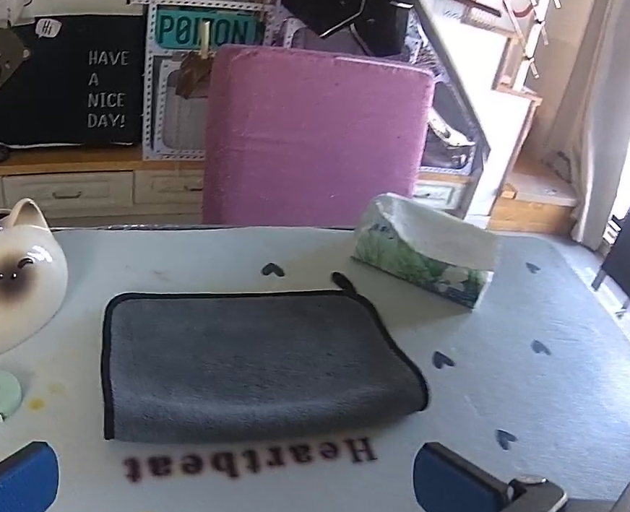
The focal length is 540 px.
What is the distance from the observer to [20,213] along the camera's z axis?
0.454 metres

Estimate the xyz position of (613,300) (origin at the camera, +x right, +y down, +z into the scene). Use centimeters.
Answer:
(126.1, 14.5, 201.6)

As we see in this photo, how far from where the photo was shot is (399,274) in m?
0.680

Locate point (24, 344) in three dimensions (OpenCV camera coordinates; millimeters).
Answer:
(-282, 82, 465)

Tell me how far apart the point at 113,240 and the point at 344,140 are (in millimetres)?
1228

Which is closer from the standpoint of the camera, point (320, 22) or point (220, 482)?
point (220, 482)

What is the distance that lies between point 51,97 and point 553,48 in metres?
2.429

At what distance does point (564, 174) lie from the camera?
2.794m

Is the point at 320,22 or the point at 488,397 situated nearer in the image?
the point at 488,397

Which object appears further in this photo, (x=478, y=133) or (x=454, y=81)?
(x=478, y=133)

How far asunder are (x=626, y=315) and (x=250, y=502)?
2067mm

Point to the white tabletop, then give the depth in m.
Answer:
(563, 373), 0.612 m

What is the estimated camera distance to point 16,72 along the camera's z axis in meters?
1.560

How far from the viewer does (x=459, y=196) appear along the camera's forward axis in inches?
95.31

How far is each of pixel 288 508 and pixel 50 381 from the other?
9.54 inches

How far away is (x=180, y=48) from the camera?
1.629 m

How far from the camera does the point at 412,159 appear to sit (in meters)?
1.899

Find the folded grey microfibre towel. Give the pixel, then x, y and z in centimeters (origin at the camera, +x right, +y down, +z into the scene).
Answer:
[256,366], at (-5.5, 10.4, 50.0)

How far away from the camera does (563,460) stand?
497 millimetres
